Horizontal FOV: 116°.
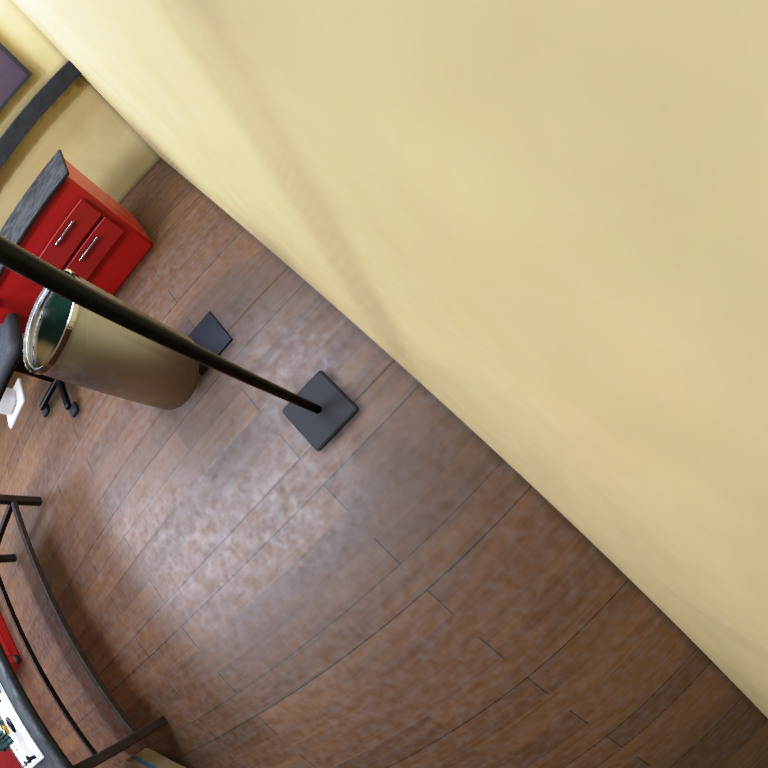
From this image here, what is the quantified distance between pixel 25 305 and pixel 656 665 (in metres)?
3.30

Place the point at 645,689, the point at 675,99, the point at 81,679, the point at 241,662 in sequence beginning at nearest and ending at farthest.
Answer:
1. the point at 675,99
2. the point at 645,689
3. the point at 241,662
4. the point at 81,679

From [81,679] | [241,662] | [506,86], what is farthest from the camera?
[81,679]

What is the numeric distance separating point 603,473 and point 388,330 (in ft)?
1.99

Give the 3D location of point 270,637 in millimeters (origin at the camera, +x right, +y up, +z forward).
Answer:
(-444, -991, 1214)

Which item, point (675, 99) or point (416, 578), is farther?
point (416, 578)

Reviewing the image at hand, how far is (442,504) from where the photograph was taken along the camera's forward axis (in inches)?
47.89

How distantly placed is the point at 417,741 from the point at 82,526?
1950 mm

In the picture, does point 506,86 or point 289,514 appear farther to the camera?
point 289,514

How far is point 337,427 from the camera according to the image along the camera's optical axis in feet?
4.34

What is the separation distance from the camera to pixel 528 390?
42.6 cm

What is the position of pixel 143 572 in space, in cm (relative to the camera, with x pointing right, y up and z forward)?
(-113.0, -88.6, 138.7)

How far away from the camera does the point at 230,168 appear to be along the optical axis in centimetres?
67.1

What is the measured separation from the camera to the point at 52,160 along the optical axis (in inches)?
49.01

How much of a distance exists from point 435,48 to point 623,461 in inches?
15.28

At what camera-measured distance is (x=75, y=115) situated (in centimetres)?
137.6

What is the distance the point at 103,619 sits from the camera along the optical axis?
137.8 cm

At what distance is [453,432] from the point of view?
1264 mm

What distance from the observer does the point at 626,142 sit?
95 millimetres

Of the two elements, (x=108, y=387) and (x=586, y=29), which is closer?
(x=586, y=29)

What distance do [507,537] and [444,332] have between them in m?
0.91

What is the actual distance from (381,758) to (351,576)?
861 millimetres

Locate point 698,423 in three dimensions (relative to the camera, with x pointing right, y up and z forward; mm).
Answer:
(196, -25, 180)
